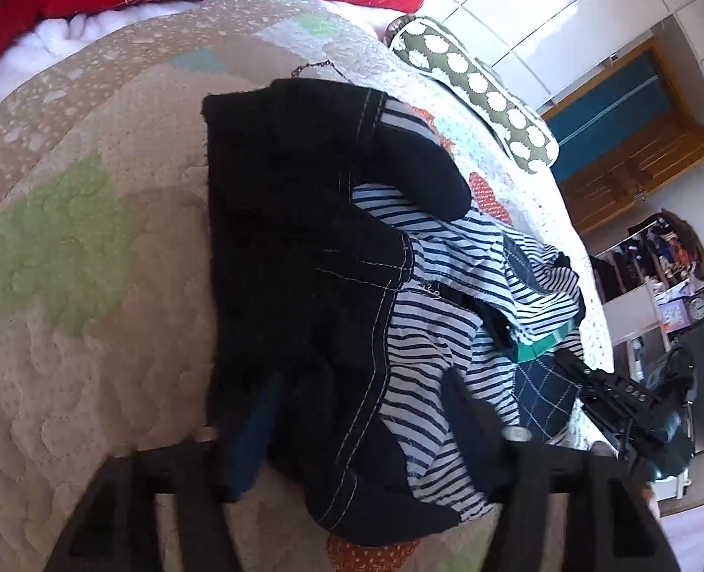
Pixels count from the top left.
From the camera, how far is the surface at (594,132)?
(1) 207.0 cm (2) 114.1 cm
(1) 207.0 cm
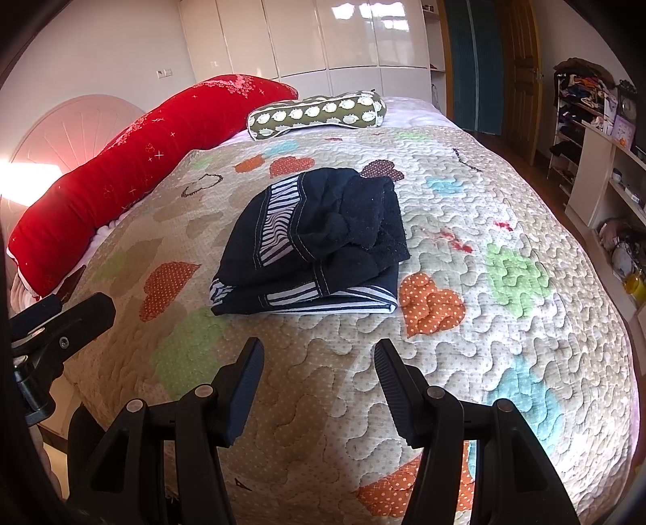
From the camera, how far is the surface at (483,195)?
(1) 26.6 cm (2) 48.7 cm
(1) 26.6 cm
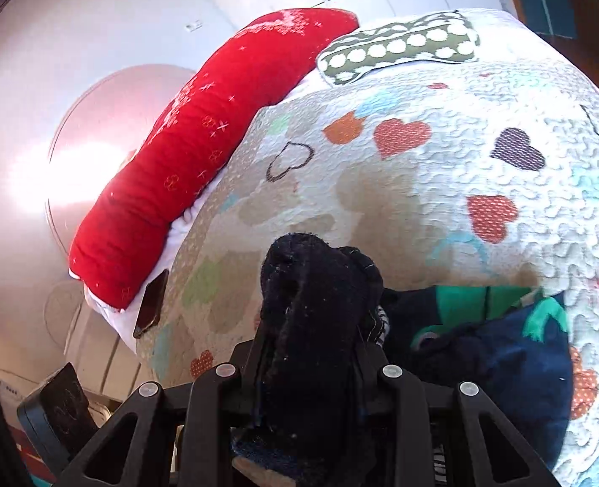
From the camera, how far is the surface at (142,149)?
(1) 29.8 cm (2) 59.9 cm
(2) 59.9 cm
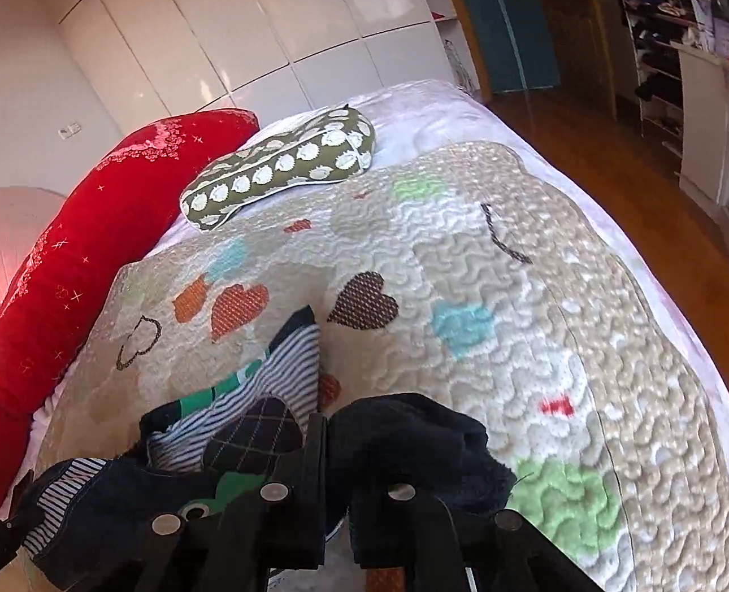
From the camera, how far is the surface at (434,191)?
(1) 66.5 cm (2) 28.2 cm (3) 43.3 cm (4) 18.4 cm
(3) 43.3 cm
